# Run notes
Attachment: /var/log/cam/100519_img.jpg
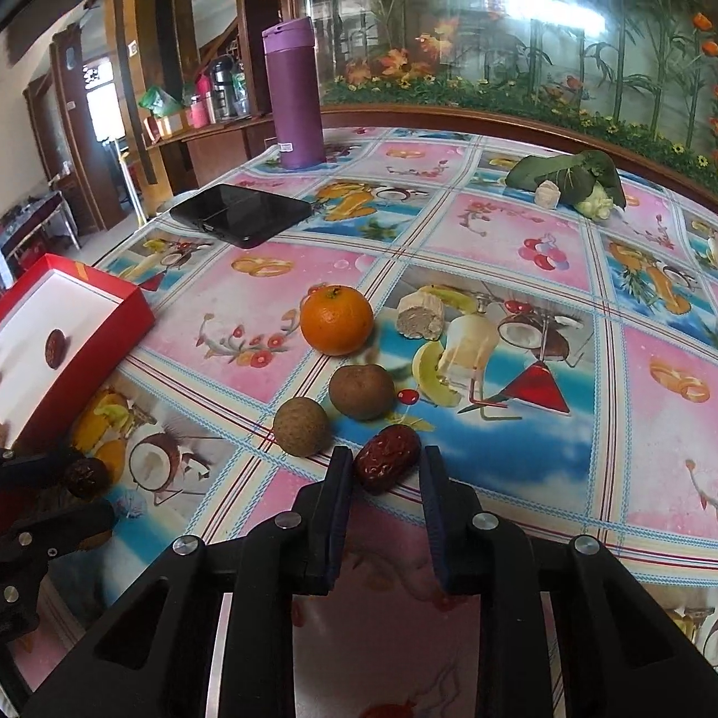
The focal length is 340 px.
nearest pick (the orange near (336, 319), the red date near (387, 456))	the red date
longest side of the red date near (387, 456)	0.029 m
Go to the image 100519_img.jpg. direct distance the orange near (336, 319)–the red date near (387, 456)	0.066 m
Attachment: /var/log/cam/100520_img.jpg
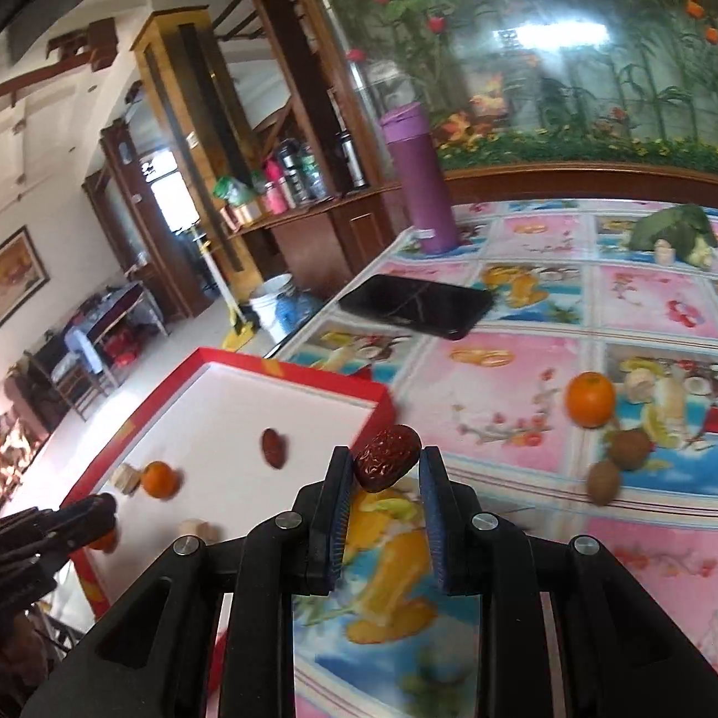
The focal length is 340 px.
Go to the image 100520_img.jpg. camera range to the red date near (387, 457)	0.118 m
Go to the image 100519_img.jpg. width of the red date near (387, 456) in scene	0.019 m
